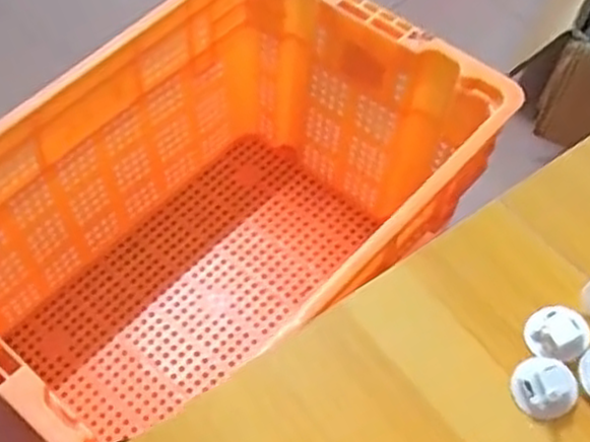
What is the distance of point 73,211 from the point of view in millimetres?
977

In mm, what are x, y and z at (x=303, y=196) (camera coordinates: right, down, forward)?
(11, -36, 1115)

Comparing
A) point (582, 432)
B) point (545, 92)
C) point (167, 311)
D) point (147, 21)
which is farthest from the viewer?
point (545, 92)

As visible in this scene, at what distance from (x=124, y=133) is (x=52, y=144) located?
0.111m

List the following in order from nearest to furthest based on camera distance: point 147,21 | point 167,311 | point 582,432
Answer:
point 582,432 < point 147,21 < point 167,311

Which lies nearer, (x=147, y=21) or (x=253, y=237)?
(x=147, y=21)

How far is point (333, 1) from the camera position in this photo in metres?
0.888

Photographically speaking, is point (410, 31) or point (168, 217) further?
point (168, 217)

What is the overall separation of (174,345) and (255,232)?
0.683ft

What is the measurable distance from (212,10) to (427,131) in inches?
11.88

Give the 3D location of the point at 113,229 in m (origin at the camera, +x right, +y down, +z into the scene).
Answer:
(-0.261, 0.012, 1.062)

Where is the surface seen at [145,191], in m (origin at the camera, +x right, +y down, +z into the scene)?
(-0.213, -0.043, 1.064)

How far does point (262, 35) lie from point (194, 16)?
15.0 cm

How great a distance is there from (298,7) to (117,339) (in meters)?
0.482

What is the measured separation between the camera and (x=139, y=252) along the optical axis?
1.060 meters

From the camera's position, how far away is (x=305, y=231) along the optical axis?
1.083m

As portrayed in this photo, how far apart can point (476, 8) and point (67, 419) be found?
1.186m

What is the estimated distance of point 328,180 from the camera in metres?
1.106

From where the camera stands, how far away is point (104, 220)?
1039mm

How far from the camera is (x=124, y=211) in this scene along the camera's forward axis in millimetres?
1060

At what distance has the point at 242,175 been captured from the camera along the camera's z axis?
3.740 feet

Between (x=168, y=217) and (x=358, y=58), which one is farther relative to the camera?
(x=168, y=217)

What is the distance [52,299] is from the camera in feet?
3.287
